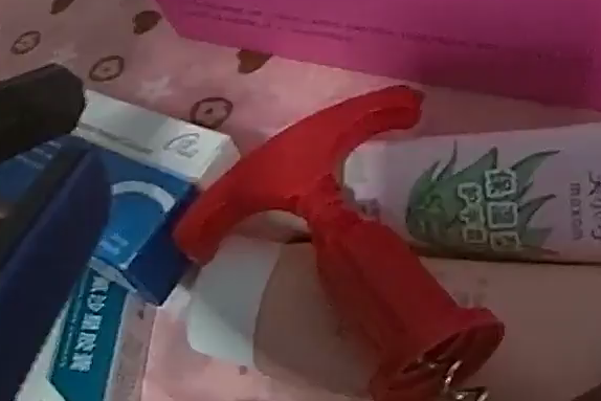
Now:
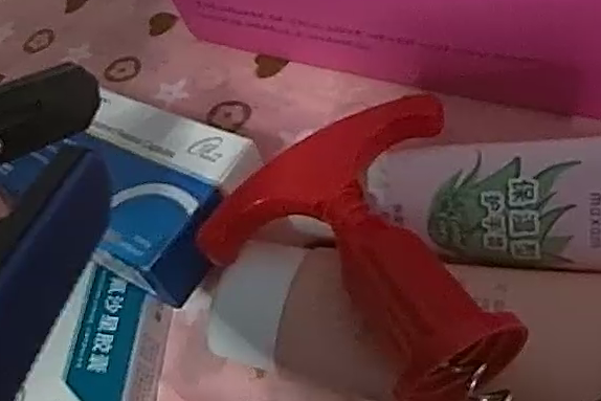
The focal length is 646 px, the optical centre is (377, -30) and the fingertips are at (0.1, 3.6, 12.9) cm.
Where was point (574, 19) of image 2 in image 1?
[550, 4]
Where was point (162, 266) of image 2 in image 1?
[140, 264]
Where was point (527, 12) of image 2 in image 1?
out of view
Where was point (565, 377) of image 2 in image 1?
[546, 372]
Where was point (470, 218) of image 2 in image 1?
[448, 210]
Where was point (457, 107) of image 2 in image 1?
[435, 98]
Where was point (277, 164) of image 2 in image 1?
[254, 159]
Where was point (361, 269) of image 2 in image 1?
[336, 264]
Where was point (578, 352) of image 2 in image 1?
[559, 346]
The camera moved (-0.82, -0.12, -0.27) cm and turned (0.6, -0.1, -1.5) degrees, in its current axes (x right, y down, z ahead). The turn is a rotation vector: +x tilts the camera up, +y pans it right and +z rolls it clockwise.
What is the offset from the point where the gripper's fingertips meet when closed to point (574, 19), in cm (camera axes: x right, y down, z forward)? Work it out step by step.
In image 1: (550, 4)
Lens distortion: too large to triangulate
Depth by eye ≈ 20.3 cm
Right of the camera ≈ 6.4 cm
Down from the camera ≈ 1.6 cm
From the fingertips = (right, down, depth) − fingertips = (6.4, 1.6, 20.3) − (0.1, 3.6, 12.9) = (6.3, -2.0, 7.4) cm
Between the fingers? no
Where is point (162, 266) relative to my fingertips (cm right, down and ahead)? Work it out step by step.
In image 1: (140, 264)
Lens distortion: too large to triangulate
Depth by eye ≈ 17.1 cm
Right of the camera ≈ -6.4 cm
Down from the camera ≈ 8.9 cm
From the fingertips = (right, down, depth) − fingertips = (-6.4, 8.9, 17.1) − (0.1, 3.6, 12.9) = (-6.5, 5.3, 4.2) cm
Between the fingers? no
